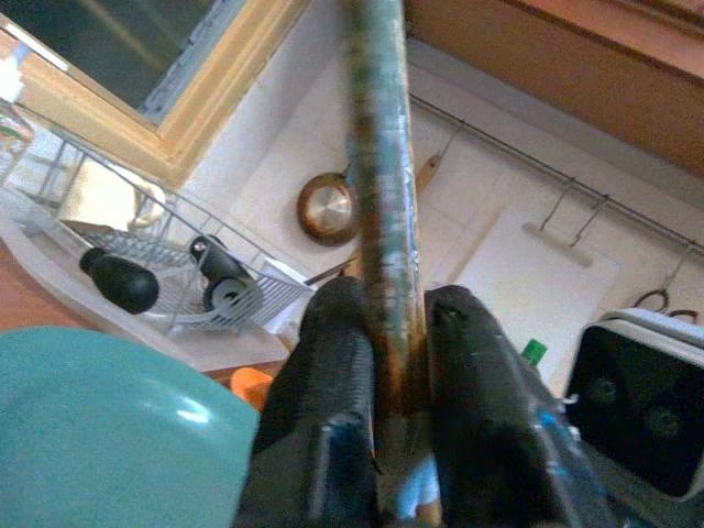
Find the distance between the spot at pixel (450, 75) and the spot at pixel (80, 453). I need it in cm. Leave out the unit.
86.9
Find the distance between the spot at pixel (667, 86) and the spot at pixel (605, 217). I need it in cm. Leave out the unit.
24.1
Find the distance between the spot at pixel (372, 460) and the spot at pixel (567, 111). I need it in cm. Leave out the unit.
91.7
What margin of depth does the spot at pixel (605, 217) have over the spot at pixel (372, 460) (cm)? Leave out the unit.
73.8
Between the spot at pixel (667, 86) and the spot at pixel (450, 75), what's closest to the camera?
spot at pixel (667, 86)
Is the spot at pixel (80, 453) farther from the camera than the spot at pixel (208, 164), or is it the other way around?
spot at pixel (208, 164)
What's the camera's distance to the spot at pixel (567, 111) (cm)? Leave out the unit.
82.7
